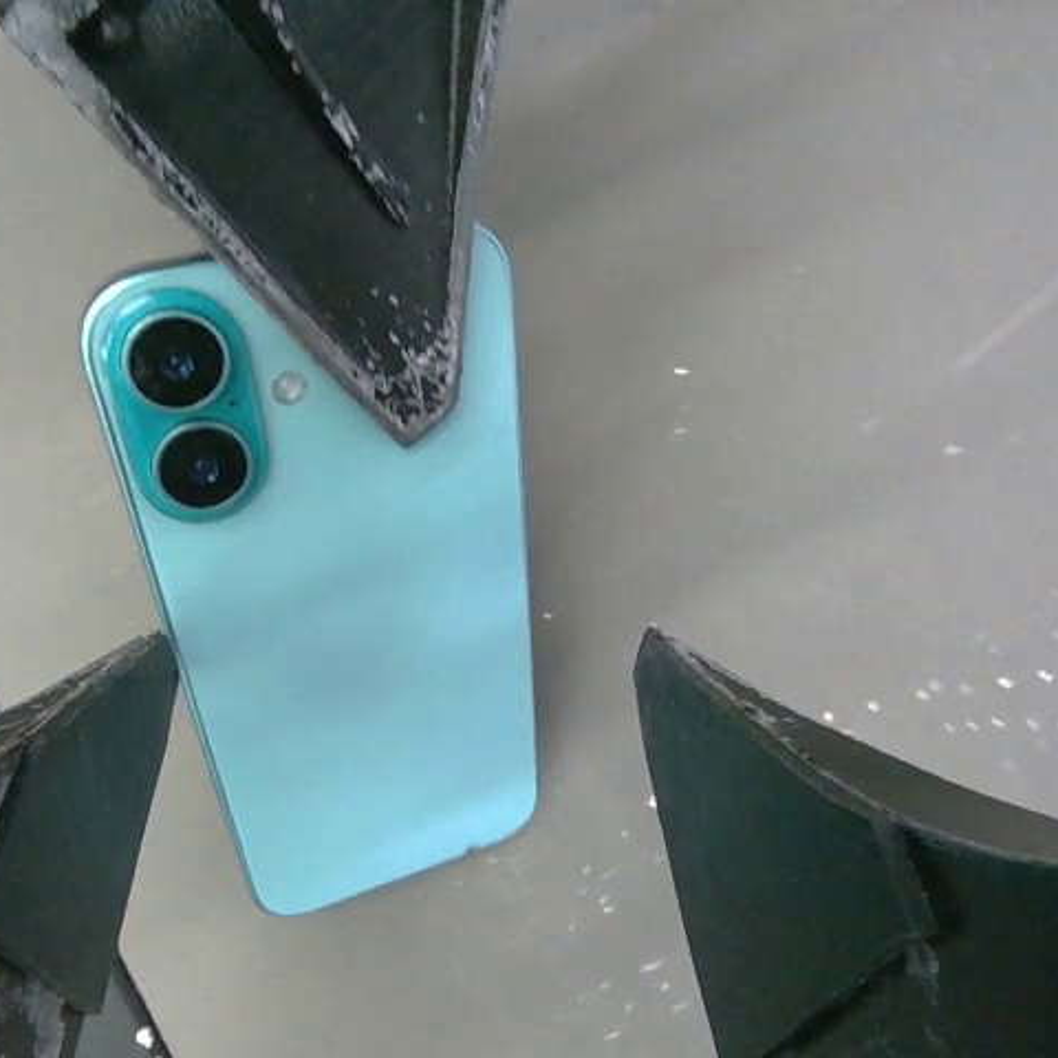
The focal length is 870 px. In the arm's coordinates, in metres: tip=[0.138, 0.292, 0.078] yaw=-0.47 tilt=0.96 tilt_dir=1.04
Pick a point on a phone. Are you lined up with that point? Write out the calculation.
Phone: at (351, 662)
Going straight down, the gripper lands at: (397, 648)
Gap right in the image ≈ -0.010 m
Gap up in the image ≈ -0.003 m
Image right, in the arm's axes = (cos(yaw), sin(yaw)) = (cos(-0.47), sin(-0.47)) = (0.892, -0.453)
Image up, in the arm's axes = (-sin(yaw), cos(yaw)) = (0.453, 0.892)
Move = gap right * image right + gap up * image up = -0.010 * (0.892, -0.453) + (-0.003) * (0.453, 0.892) = (-0.010, 0.002) m
New position = tip + move = (0.138, 0.292) + (-0.010, 0.002) = (0.128, 0.294) m
Length of the move = sqrt((-0.010)^2 + 0.002^2) = 0.010 m
Lined up (within 0.02 m)? 0.010 < 0.02, so yes
